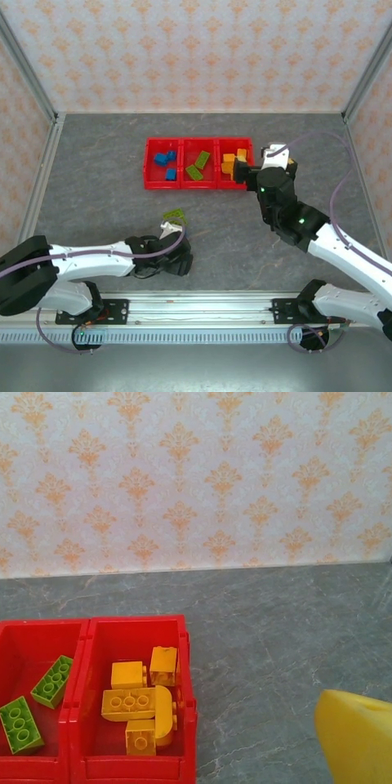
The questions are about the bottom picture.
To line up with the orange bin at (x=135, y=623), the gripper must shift left.
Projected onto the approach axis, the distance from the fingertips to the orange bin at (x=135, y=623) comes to 27.3 cm.
